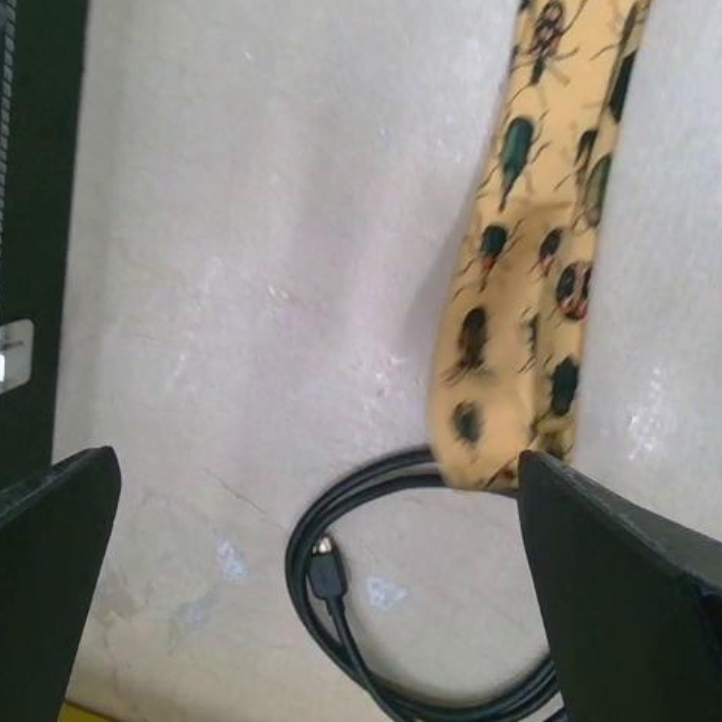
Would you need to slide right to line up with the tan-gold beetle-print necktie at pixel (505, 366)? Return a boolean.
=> True
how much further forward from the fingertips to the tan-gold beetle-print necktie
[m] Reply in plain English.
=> Along the gripper's pointing direction, the tan-gold beetle-print necktie lies ahead of the fingertips by 0.056 meters.
